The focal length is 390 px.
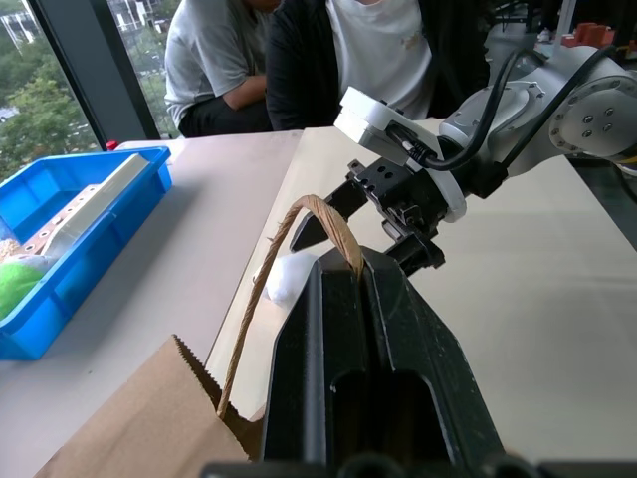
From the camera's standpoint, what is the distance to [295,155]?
25.52 inches

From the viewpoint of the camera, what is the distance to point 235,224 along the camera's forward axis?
507 millimetres

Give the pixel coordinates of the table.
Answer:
(343, 154)

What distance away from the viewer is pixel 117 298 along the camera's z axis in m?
0.425

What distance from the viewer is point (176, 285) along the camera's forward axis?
0.429 metres

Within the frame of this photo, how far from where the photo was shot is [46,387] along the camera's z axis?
1.133ft

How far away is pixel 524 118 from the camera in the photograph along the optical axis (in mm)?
255

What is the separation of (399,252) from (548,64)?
0.166 metres

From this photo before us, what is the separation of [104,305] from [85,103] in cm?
107.6

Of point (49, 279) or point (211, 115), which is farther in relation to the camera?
point (211, 115)

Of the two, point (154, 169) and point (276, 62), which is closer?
point (154, 169)

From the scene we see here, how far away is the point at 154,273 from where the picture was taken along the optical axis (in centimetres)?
45.1

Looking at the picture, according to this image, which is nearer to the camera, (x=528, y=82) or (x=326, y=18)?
(x=528, y=82)

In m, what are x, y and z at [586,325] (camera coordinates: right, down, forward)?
(0.213, 0.066, 0.306)

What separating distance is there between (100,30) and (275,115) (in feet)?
2.047

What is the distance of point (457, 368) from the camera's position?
0.064 m

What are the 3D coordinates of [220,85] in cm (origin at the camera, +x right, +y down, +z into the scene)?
(-29.5, -48.2, 120.1)

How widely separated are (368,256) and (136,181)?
506 mm
